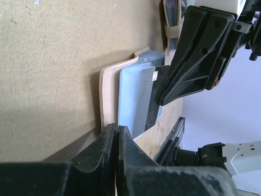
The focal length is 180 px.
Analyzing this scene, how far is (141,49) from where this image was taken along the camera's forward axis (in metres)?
0.24

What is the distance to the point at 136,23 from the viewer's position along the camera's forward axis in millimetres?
223

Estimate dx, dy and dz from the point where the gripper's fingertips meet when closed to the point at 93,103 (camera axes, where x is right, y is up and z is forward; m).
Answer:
(-0.021, 0.021, 0.001)

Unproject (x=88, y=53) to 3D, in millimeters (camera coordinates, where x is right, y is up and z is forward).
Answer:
(-33, 35, 138)

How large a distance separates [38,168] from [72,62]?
101mm

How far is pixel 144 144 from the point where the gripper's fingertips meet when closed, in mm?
162

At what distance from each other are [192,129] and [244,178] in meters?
0.28

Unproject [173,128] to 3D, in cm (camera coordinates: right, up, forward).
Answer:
(13.4, -9.6, 55.9)

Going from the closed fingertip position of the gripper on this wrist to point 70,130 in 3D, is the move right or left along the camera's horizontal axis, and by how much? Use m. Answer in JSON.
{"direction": "left", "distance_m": 0.033}

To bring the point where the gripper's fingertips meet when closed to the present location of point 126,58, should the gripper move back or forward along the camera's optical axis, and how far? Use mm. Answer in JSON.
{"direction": "forward", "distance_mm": 56}

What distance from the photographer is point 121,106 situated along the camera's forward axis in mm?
163

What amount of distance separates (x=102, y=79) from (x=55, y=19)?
52mm

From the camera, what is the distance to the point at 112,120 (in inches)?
6.27

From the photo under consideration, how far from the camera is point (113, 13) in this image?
169 mm

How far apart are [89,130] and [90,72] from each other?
0.05m

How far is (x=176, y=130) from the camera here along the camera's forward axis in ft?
2.04

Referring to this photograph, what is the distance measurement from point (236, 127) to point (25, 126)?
78.7cm

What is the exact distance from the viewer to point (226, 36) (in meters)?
0.21

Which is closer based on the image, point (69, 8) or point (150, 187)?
point (150, 187)

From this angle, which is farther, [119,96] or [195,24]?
[195,24]

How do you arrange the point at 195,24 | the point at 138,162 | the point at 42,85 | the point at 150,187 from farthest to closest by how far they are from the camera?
the point at 195,24 → the point at 42,85 → the point at 138,162 → the point at 150,187

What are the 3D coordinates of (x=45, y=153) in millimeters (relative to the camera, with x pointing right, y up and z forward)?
(-52, -34, 106)

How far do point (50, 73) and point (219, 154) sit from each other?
473mm

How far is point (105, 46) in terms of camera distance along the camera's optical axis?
160mm

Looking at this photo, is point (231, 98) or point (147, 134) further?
point (231, 98)

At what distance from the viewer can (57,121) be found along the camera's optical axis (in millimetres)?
114

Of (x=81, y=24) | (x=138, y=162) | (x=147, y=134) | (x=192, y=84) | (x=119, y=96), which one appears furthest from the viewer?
(x=147, y=134)
